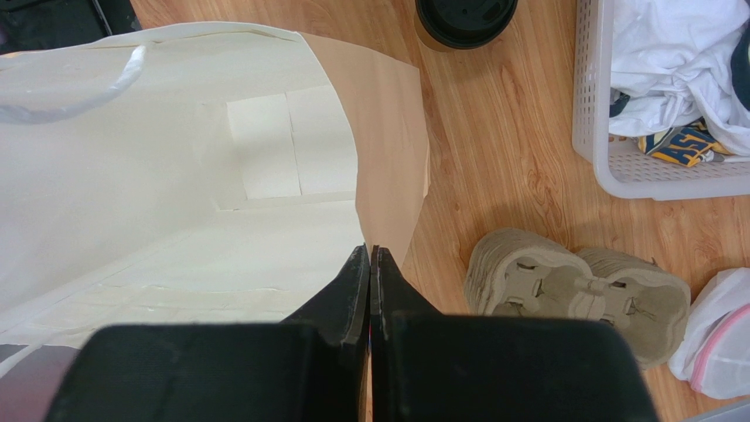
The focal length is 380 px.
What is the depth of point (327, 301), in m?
0.09
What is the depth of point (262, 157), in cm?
38.2
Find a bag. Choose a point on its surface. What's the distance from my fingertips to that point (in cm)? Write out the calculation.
Where the fingertips would meet: at (368, 253), depth ≈ 14.9 cm
Bag: at (709, 362), depth ≈ 46.1 cm
Ahead = object depth - fingertip depth = 46.1 - 14.9 = 31.2 cm
Right of the fingertips ≈ 41.8 cm
Down from the fingertips ≈ 17.1 cm
Distance = sqrt(ahead^2 + right^2 + down^2) = sqrt(31.2^2 + 41.8^2 + 17.1^2) = 54.9 cm
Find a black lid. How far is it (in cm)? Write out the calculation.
Position in the image: (464, 22)
Edges: (422, 24), (507, 24)
Apparent span = 507 - 422 = 85 px
True span ≈ 7.4 cm
Depth = focal length * true span / apparent span = 380 * 7.4 / 85 = 33.1 cm
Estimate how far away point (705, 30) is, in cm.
34.9
